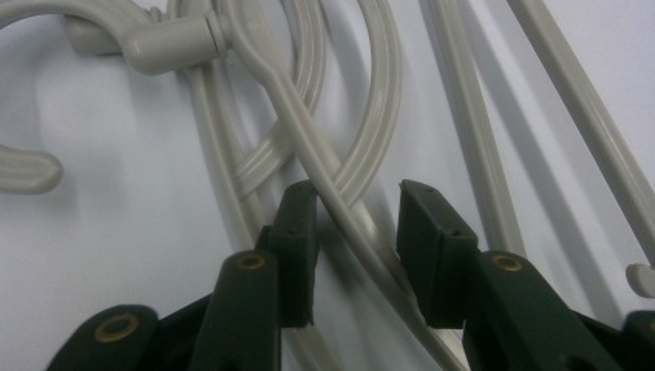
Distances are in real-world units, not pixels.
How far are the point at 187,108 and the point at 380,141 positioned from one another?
0.07 metres

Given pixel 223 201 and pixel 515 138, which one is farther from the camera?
pixel 515 138

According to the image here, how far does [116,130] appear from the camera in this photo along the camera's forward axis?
0.356 feet

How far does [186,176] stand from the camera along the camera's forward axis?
109mm

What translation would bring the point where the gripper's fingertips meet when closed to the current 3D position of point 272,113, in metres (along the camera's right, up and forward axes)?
(-0.028, 0.032, 0.006)

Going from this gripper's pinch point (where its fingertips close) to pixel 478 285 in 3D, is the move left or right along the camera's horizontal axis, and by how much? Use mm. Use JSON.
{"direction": "right", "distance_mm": 20}

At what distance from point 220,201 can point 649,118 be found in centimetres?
18.1

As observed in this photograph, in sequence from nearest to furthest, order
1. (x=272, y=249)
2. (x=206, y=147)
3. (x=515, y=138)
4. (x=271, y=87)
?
(x=272, y=249) → (x=271, y=87) → (x=206, y=147) → (x=515, y=138)

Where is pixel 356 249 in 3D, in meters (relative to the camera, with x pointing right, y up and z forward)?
(0.007, -0.016, 0.085)

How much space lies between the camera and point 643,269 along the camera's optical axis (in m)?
0.12

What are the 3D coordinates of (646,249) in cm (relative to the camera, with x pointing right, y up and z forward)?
(12.0, -2.4, 12.5)

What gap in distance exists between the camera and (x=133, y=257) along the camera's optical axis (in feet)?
0.33

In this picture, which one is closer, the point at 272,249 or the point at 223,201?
the point at 272,249

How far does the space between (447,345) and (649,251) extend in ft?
0.32

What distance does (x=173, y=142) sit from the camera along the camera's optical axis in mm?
111

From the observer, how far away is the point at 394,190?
0.388ft

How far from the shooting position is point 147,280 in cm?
10.0

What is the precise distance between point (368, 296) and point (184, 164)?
73 millimetres

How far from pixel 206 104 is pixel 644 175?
0.17 metres

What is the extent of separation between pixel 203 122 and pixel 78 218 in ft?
0.15

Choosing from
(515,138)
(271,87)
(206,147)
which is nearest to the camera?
(271,87)

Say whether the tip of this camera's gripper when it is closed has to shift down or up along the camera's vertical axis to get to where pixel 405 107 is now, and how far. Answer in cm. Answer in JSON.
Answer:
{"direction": "up", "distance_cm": 3.6}

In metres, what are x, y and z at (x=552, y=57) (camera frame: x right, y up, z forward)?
(0.096, 0.054, 0.142)

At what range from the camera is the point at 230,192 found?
10.5 centimetres

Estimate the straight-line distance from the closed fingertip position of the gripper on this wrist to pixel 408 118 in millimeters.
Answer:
41

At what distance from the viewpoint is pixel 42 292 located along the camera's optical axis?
0.311 ft

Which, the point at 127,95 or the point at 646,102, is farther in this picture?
the point at 646,102
